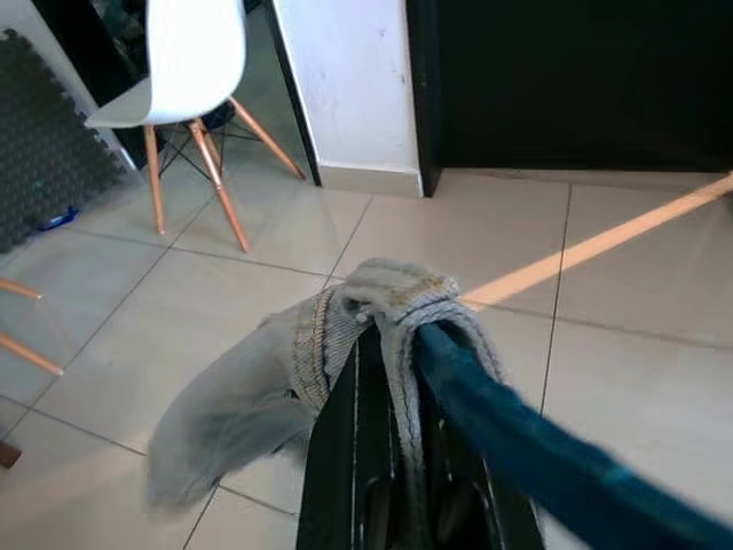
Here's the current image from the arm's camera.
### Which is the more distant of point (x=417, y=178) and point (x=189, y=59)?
point (x=417, y=178)

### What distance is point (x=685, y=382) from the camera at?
roughly 860 mm

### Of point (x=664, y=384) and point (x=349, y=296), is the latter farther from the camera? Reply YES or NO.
NO

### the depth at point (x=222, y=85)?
roughly 1053 mm

